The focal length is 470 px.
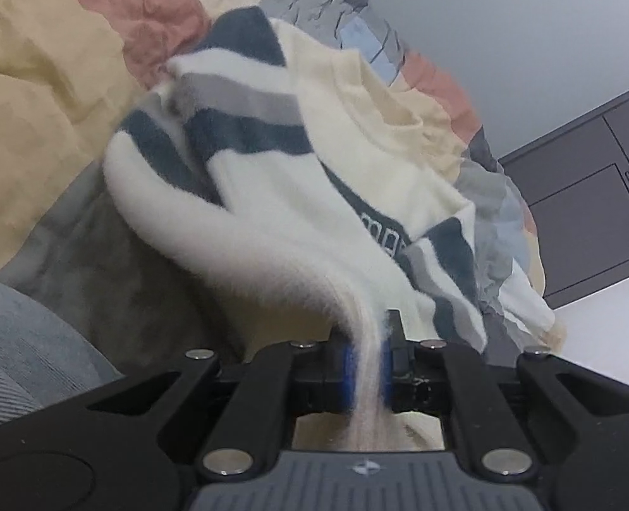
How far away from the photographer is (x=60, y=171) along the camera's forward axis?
26.8cm

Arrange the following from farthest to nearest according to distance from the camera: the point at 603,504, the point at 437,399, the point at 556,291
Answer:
the point at 556,291 → the point at 437,399 → the point at 603,504

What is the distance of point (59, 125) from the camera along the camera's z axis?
0.27 metres

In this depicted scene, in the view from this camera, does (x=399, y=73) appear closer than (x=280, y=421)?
No

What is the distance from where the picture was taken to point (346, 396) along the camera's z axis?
0.329 ft

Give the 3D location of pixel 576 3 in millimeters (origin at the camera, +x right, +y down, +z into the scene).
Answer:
(1040, -1010, 1507)

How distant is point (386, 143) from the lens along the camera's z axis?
2.077 ft

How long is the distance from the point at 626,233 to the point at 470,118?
86.5cm

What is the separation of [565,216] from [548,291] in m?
0.35

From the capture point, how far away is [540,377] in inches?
3.27

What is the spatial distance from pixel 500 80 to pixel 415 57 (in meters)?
1.11

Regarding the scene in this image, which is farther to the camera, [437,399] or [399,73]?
[399,73]

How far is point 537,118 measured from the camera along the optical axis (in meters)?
1.92

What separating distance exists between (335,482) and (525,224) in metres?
1.17

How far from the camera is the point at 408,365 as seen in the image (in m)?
0.11

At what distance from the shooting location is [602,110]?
1.79m

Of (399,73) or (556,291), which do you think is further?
(556,291)

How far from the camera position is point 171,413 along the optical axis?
0.245ft

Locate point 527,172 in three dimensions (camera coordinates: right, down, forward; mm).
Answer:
(950, -362, 1955)

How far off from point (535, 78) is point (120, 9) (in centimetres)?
190.3

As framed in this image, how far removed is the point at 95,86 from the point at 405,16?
1732 mm

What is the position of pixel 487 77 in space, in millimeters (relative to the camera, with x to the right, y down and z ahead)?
(734, -760, 1839)

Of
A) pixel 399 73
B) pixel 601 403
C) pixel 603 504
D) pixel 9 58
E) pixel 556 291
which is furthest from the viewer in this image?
pixel 556 291
